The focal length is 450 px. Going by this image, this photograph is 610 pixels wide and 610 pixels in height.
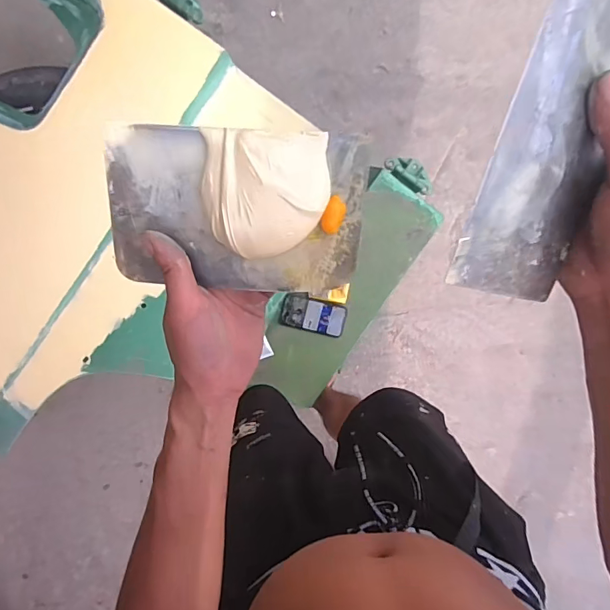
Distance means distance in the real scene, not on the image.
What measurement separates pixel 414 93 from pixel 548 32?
1.183 m

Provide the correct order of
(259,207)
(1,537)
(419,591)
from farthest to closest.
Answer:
(1,537), (419,591), (259,207)

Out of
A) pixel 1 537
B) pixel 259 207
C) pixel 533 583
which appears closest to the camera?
pixel 259 207

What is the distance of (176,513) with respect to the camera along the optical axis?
0.326 meters

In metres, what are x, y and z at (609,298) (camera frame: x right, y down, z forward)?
(0.193, -0.002, 0.317)

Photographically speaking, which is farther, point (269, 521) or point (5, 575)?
point (5, 575)

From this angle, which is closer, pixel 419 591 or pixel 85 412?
pixel 419 591

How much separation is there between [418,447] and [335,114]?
1003 millimetres

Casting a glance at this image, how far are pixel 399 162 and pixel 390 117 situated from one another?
293 millimetres

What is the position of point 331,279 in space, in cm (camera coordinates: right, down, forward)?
(1.6, -1.6, 32.9)

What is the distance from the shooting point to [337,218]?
31.1 cm

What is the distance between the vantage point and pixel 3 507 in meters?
1.175

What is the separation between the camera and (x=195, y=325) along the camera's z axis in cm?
30.0

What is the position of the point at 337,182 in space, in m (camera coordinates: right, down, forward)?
(0.018, -0.078, 0.305)

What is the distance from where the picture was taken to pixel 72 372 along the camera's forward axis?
966 millimetres

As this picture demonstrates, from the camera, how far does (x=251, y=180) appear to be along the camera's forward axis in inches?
11.14

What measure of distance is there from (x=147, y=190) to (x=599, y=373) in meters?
0.338

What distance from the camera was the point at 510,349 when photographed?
4.523ft

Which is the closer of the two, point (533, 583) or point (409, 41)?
point (533, 583)

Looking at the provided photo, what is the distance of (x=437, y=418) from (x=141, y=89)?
91.9 centimetres

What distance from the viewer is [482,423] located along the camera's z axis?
1.404 metres

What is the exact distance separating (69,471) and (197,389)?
4.000ft

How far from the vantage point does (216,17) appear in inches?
49.78
